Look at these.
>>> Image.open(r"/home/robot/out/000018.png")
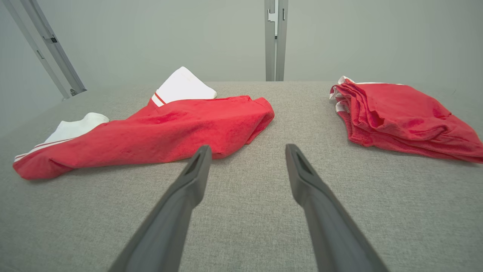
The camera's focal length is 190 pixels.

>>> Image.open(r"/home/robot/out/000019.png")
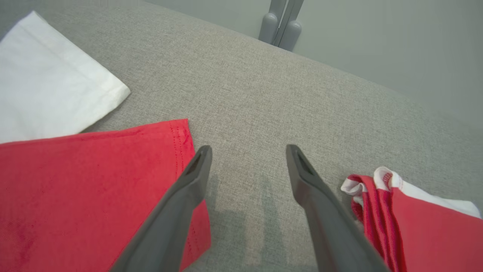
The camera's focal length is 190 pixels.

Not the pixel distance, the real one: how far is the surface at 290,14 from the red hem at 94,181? around 53.6 centimeters
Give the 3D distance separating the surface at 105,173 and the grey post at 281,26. around 53.5 centimeters
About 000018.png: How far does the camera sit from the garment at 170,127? around 24.5 centimeters
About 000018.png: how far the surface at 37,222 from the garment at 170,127 around 20.5 centimeters
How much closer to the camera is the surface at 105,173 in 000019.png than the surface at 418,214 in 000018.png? 4.6 centimeters
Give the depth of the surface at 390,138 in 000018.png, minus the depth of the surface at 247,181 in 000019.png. 6.0 centimeters
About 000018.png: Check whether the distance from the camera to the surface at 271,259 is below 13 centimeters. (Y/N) N
